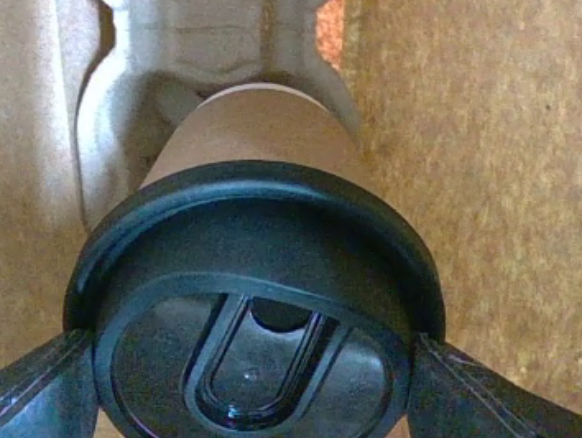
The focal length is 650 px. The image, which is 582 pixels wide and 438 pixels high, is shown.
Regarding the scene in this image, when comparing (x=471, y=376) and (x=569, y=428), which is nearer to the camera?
(x=569, y=428)

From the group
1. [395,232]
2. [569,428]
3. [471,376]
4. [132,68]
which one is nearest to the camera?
[569,428]

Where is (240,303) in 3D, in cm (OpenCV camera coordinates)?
(-1.0, 1.7, 12.6)

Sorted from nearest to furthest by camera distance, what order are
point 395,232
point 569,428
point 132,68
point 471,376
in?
1. point 569,428
2. point 471,376
3. point 395,232
4. point 132,68

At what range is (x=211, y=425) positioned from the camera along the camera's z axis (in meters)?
0.139

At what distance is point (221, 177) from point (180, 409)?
0.172ft

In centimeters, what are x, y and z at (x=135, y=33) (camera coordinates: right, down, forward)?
(-5.2, -6.1, 21.4)

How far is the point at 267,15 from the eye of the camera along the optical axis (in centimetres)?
21.4

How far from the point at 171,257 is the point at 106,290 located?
21 millimetres

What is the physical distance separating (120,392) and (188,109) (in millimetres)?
117

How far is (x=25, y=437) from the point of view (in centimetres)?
8.9

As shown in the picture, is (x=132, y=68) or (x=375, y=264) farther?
(x=132, y=68)

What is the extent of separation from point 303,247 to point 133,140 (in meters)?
0.126

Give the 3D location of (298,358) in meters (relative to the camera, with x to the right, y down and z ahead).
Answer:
(0.001, 0.029, 0.134)

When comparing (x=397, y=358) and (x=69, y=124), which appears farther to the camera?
(x=69, y=124)

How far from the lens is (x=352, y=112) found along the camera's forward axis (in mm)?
230

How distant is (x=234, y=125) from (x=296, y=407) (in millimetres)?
76

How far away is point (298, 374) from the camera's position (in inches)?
5.35

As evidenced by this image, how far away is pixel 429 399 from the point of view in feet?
0.378

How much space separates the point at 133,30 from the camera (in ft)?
0.701

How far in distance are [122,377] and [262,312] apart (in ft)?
0.108

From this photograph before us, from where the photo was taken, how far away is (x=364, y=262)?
0.423ft

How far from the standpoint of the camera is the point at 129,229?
12.8 cm
